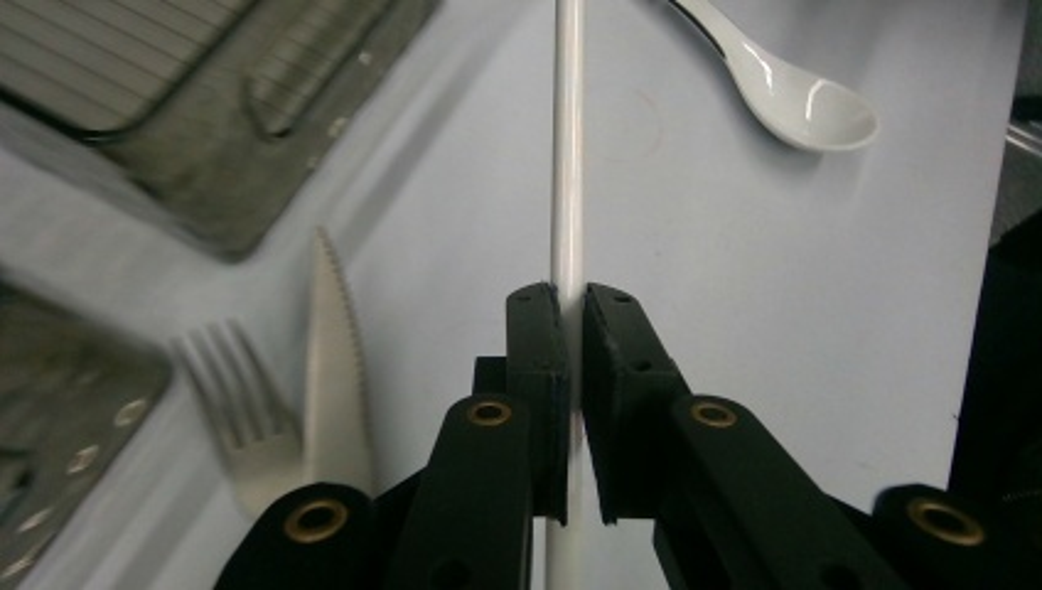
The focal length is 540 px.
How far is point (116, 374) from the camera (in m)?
0.144
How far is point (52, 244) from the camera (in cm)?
18.1
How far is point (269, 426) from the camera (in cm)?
17.2
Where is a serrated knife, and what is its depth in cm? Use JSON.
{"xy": [337, 436], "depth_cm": 15.9}
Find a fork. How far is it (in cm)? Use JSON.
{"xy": [254, 431], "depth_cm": 17.0}
